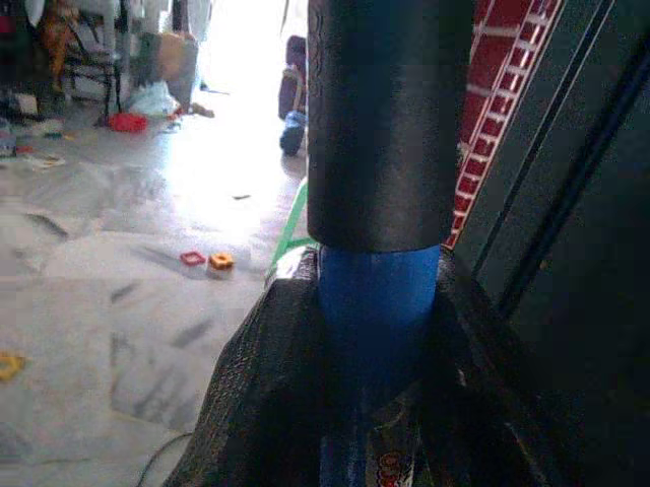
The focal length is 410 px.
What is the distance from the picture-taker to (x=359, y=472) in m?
0.083

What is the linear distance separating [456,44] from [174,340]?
1173mm

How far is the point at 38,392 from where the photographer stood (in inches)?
35.35

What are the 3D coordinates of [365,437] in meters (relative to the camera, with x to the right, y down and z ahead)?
(0.008, 0.037, 0.077)

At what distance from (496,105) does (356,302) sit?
33.8cm

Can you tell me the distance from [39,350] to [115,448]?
0.339 m

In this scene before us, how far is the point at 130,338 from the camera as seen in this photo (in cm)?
108.5

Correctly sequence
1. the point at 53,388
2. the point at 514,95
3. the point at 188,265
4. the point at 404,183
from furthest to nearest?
the point at 188,265, the point at 53,388, the point at 514,95, the point at 404,183

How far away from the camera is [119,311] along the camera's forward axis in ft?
3.794

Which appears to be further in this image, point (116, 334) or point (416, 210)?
point (116, 334)

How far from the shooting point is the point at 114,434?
33.75 inches

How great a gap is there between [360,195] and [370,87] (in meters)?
0.015

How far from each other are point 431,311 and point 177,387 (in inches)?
41.19

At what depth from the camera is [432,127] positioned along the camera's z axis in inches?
2.37

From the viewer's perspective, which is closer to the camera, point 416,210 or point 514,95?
point 416,210

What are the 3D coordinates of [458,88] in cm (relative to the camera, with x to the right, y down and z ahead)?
(2.0, -2.3, 6.3)

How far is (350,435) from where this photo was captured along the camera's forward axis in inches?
3.04

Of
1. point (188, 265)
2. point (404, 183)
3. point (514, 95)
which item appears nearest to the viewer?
point (404, 183)

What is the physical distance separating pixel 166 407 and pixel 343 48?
1.033m

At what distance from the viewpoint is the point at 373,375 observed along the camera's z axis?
71 millimetres

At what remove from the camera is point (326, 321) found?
70mm

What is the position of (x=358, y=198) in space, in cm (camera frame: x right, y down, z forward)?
(0.5, -0.6, 6.1)

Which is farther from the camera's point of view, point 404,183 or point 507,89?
point 507,89
